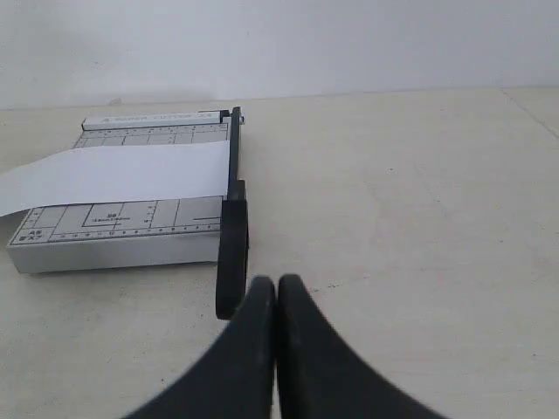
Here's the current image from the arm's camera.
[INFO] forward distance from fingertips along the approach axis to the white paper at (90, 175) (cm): 31.5
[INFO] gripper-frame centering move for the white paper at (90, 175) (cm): left by 18.5; down by 6.4
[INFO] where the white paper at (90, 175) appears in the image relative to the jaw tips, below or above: above
